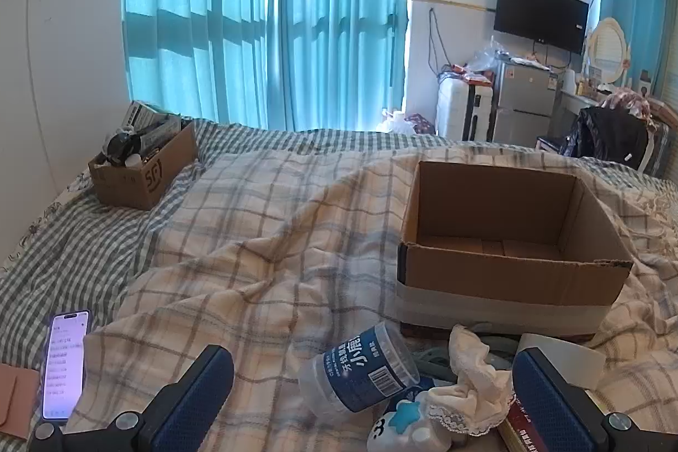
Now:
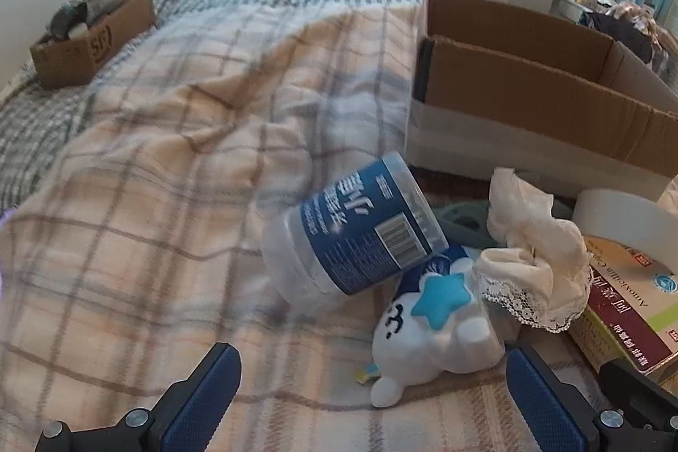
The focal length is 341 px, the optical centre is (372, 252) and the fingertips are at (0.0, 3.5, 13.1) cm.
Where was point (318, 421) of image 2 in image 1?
out of view
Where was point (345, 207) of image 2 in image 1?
[350, 361]
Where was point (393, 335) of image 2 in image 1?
[377, 437]
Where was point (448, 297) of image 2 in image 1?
[408, 415]
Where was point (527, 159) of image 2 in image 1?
[481, 314]
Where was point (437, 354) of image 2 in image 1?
[400, 448]
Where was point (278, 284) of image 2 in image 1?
[309, 403]
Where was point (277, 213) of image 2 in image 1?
[307, 355]
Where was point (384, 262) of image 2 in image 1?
[375, 394]
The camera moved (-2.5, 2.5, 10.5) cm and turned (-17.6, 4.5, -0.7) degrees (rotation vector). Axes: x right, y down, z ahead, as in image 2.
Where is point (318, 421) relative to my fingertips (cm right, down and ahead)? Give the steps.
Same point in image 1: out of view, so can't triangulate
Depth ≈ 14.1 cm
Right of the camera ≈ -2.5 cm
Down from the camera ≈ 7.8 cm
From the fingertips = (right, down, depth) - fingertips = (-2.5, 7.8, 14.1) - (0.0, 3.5, 13.1) = (-2.5, 4.3, 1.0) cm
Would closing now pinch that exact spot? no
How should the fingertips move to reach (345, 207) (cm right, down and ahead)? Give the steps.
Same point in image 1: (350, 361)
Lens distortion: too large to triangulate
Depth ≈ 16.0 cm
Right of the camera = (x - centre x) * depth / focal length = (345 - 372) * 16.0 / 341 = -1.3 cm
Down from the camera = (y - centre y) * depth / focal length = (207 - 252) * 16.0 / 341 = -2.1 cm
From the fingertips = (right, down, depth) - fingertips = (-1.3, -2.1, 16.0) - (0.0, 3.5, 13.1) = (-1.3, -5.6, 2.9) cm
Would closing now pinch that exact spot? no
